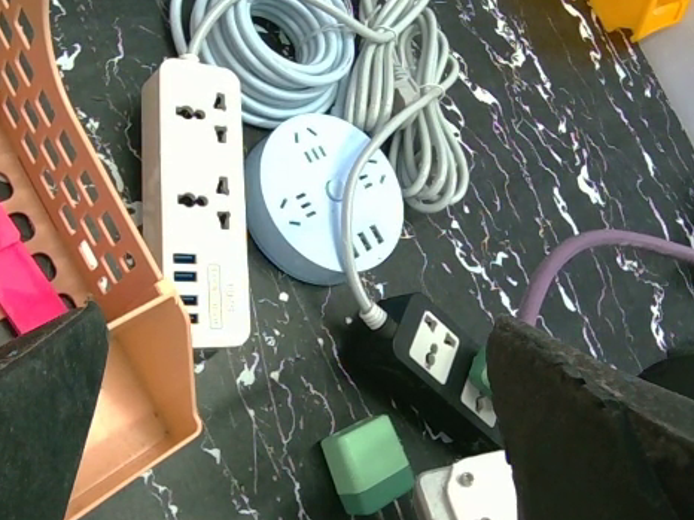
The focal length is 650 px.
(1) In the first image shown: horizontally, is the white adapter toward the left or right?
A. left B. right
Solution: B.
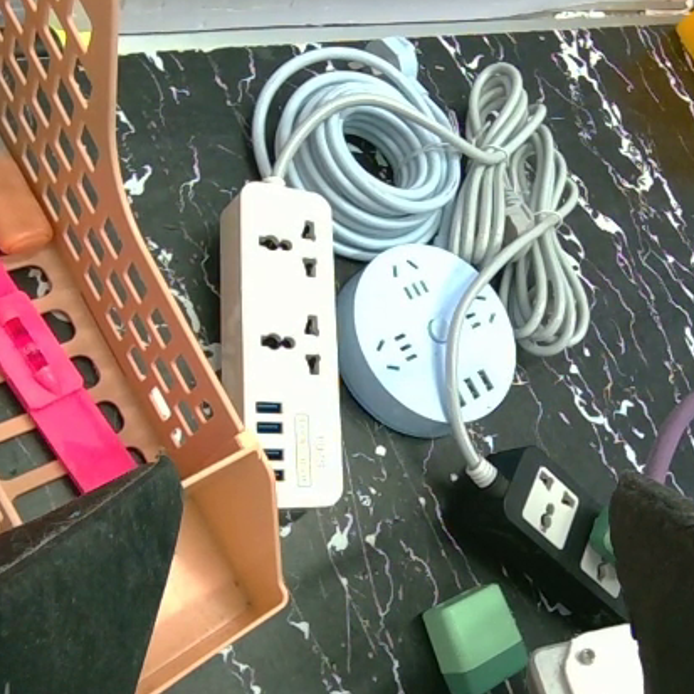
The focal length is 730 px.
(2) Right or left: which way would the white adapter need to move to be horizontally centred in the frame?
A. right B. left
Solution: B.
